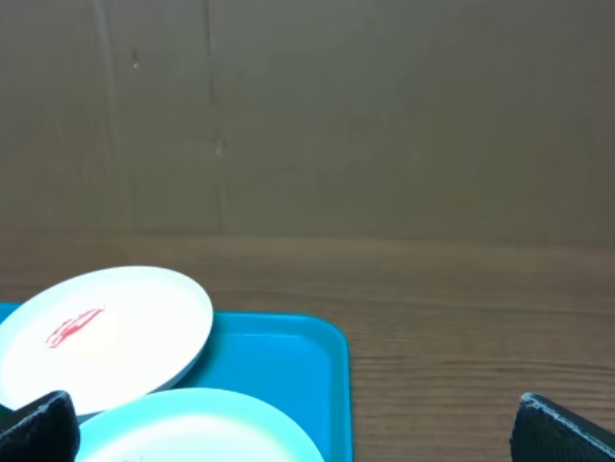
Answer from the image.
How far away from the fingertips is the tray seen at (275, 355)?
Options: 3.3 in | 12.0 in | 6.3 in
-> 12.0 in
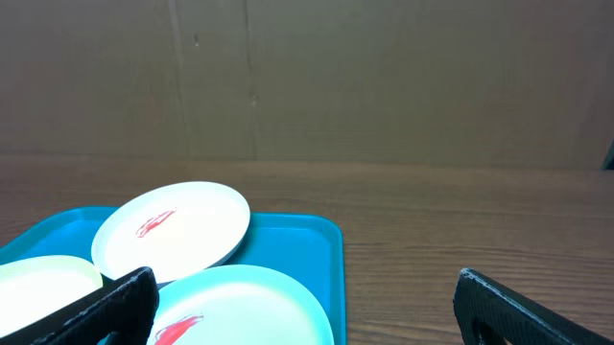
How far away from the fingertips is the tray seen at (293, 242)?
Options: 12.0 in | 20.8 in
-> 12.0 in
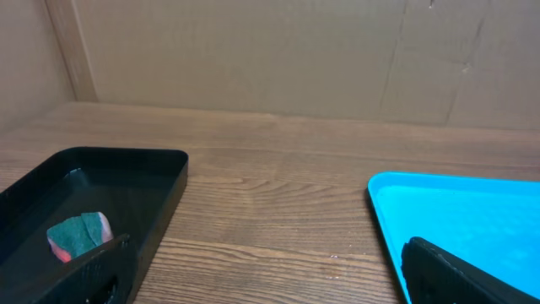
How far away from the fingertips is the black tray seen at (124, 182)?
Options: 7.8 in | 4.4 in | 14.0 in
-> 14.0 in
